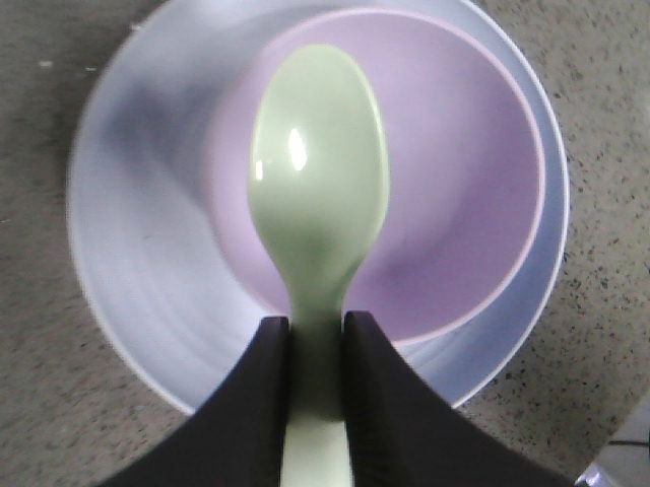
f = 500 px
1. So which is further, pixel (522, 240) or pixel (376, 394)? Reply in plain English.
Pixel (522, 240), I'd say.
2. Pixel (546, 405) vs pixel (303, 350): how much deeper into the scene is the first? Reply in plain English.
Around 14.7cm, I think.
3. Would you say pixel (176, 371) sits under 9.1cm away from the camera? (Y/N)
N
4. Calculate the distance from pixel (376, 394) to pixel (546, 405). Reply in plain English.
Straight line: 21.4cm.
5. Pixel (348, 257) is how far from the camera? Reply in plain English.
Around 11.9cm.
